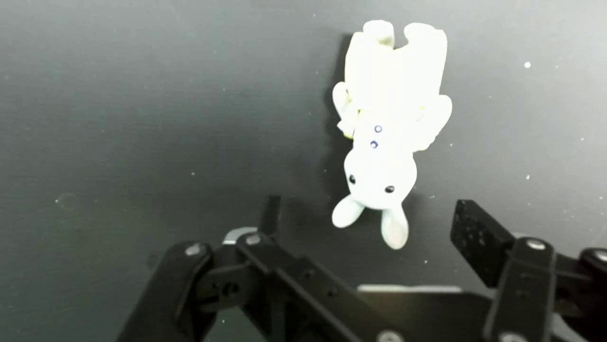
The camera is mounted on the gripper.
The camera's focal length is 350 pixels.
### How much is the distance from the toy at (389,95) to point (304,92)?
0.041m or so.

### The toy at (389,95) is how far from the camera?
It's roughly 0.147m from the lens.

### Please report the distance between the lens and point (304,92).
Close to 0.165m.

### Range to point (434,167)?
It's about 0.184m away.

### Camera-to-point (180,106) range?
Maybe 0.162m.

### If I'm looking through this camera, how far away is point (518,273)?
Maybe 0.095m.

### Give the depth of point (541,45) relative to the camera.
About 0.170m from the camera.

